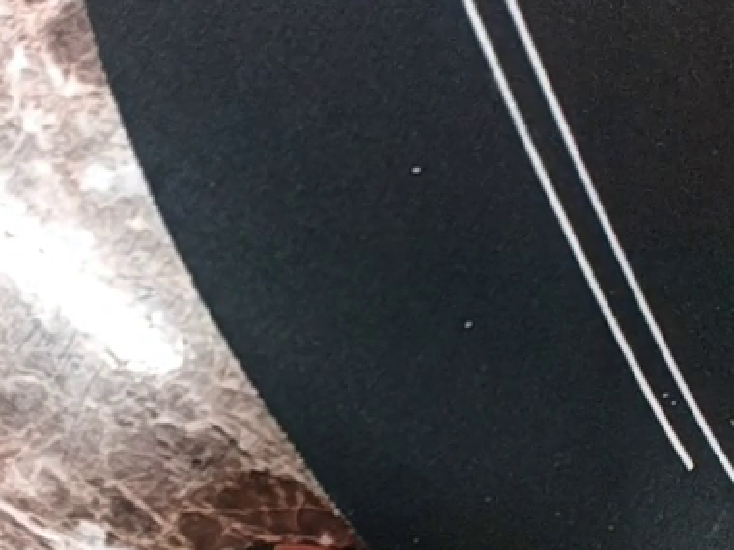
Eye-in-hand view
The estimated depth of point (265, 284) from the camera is 81 millimeters.
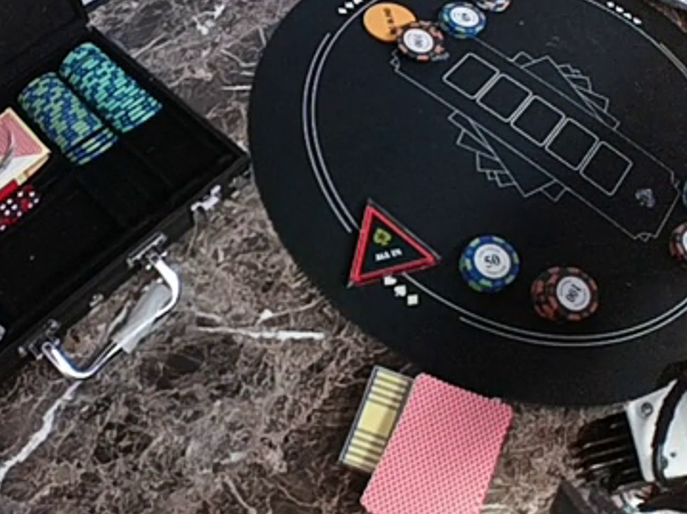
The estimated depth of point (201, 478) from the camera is 390 millimeters.
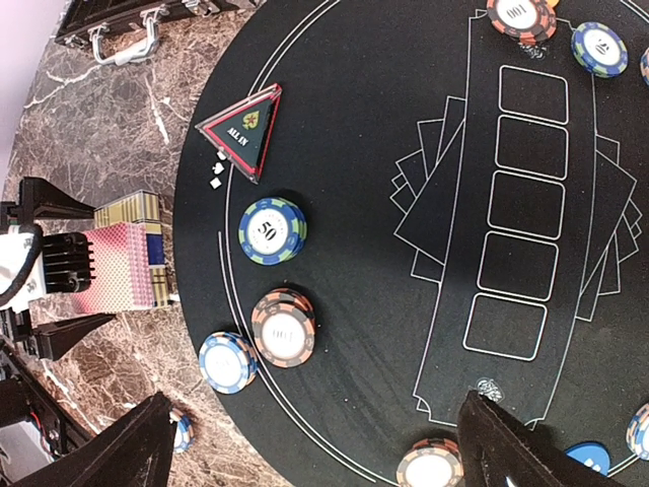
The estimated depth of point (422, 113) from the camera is 193 millimeters.
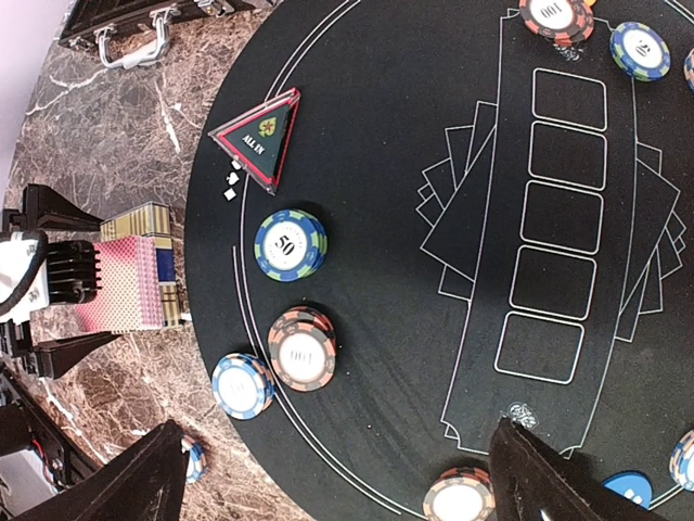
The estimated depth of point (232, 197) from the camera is 237 millimeters.
